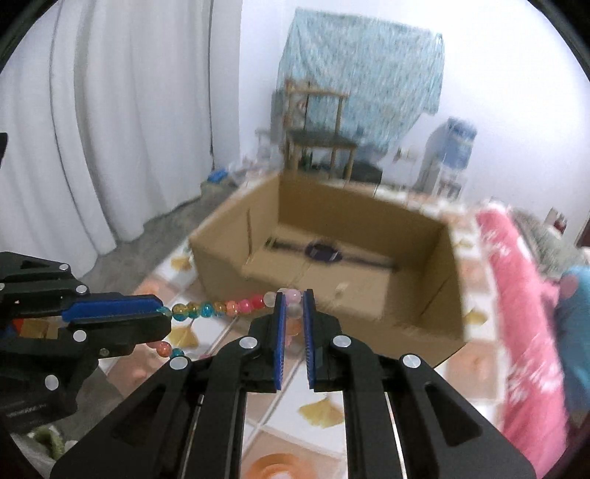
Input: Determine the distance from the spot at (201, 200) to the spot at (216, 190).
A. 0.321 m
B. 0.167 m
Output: B
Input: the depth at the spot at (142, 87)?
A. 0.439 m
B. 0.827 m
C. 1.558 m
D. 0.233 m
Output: B
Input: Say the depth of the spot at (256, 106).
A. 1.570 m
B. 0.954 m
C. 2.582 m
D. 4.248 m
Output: A
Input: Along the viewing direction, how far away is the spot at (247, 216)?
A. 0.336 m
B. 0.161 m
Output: A
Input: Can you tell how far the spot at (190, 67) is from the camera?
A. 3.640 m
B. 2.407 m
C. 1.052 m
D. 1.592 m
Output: C
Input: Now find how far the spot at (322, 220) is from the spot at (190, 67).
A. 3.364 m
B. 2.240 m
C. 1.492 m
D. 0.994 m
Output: C
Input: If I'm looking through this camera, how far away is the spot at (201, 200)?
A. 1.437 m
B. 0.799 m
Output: A
